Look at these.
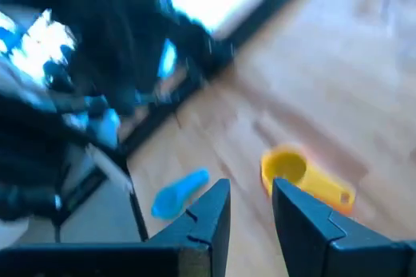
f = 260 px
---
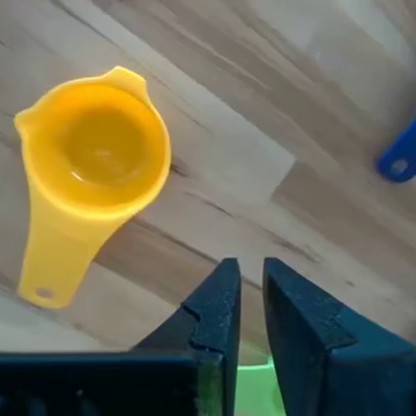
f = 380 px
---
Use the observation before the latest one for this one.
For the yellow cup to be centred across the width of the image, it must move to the left.
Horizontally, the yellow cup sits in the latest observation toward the left.
